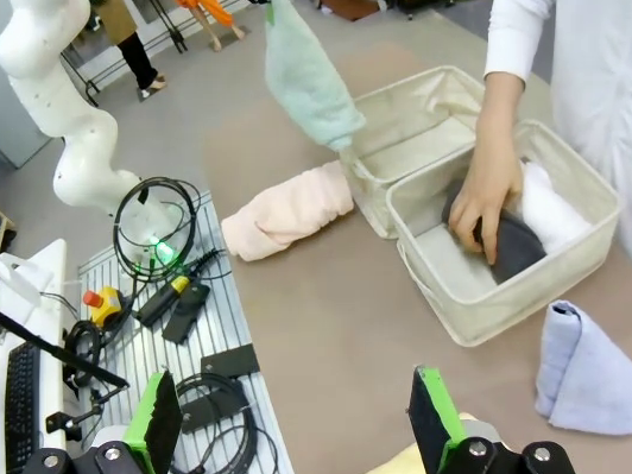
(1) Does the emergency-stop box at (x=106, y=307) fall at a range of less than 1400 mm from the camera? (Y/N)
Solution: Y
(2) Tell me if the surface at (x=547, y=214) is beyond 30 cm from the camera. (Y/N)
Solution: Y
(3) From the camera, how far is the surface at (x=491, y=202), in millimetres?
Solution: The camera is 541 mm from the surface at (x=491, y=202).
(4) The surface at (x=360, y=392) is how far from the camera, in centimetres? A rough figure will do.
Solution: Roughly 59 cm.
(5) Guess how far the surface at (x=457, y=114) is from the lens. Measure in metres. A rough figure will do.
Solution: The surface at (x=457, y=114) sits about 0.81 m away.
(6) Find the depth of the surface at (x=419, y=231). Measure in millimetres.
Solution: The camera is 692 mm from the surface at (x=419, y=231).
